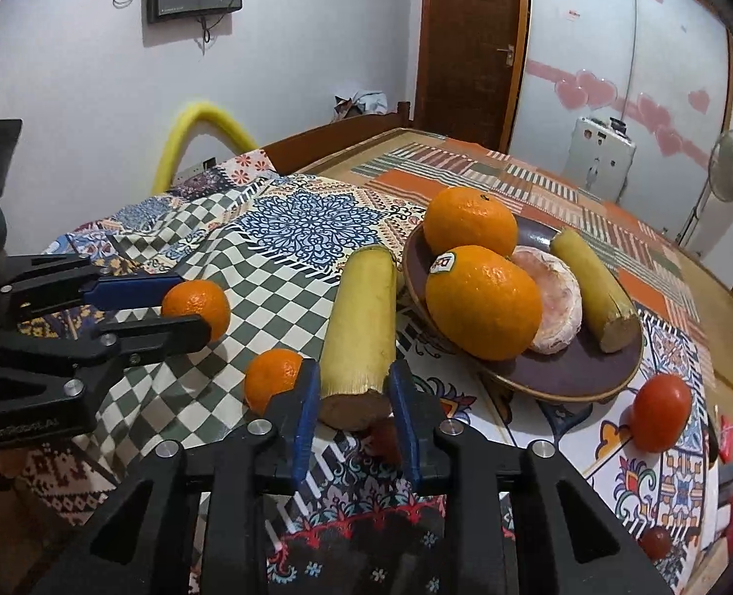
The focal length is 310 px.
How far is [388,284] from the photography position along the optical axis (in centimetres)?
17.1

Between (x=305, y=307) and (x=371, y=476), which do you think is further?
(x=305, y=307)

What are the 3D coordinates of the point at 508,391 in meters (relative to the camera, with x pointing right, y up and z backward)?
(0.080, -0.053, -0.155)

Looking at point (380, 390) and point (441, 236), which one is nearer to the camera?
point (380, 390)

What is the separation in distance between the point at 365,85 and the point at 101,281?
7.500 ft

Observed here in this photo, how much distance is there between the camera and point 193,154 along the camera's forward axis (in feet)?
3.38

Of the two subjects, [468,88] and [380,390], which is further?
[468,88]

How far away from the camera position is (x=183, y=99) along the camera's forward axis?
2.807 feet

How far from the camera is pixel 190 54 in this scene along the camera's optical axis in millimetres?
756

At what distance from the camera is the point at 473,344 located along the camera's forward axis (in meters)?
0.13

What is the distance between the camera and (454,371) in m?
0.17

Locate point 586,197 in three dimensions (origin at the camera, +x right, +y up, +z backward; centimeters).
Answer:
(82.5, 36.7, -88.7)

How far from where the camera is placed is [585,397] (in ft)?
0.40

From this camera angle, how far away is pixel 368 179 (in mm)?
782

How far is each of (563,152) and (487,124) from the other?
85.0 centimetres

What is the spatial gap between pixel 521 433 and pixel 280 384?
124 mm

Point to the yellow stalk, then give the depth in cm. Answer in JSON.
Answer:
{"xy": [361, 334], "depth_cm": 13.9}

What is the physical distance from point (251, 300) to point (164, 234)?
17.9cm
